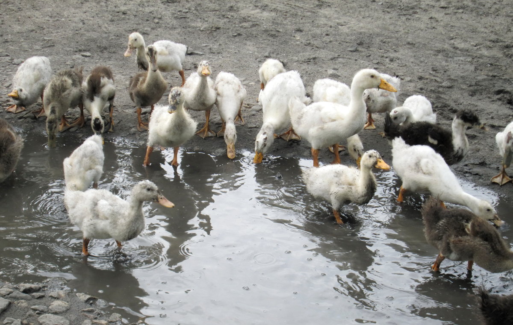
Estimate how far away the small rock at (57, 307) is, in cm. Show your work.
Edges: (48, 307), (69, 307)
Physical size: about 18.5 cm
Size in the image = 69 - 48 = 21 px
Focal length: about 520 px
Distance from the camera = focal length * physical size / size in the image = 520 * 18.5 / 21 = 458.1 cm
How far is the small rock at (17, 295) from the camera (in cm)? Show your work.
Edges: (7, 295), (31, 298)
Physical size: about 21.0 cm
Size in the image = sqrt((31 - 7)^2 + (298 - 295)^2) = 24 px
Distance from the camera = focal length * physical size / size in the image = 520 * 21.0 / 24 = 455.0 cm
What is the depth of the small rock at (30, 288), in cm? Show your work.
Edges: (17, 286), (41, 288)
Physical size: about 21.4 cm
Size in the image = sqrt((41 - 17)^2 + (288 - 286)^2) = 24 px
Distance from the camera = focal length * physical size / size in the image = 520 * 21.4 / 24 = 463.7 cm
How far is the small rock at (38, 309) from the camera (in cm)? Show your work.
Edges: (30, 308), (47, 309)
Physical size: about 14.6 cm
Size in the image = sqrt((47 - 30)^2 + (309 - 308)^2) = 17 px
Distance from the camera = focal length * physical size / size in the image = 520 * 14.6 / 17 = 446.6 cm
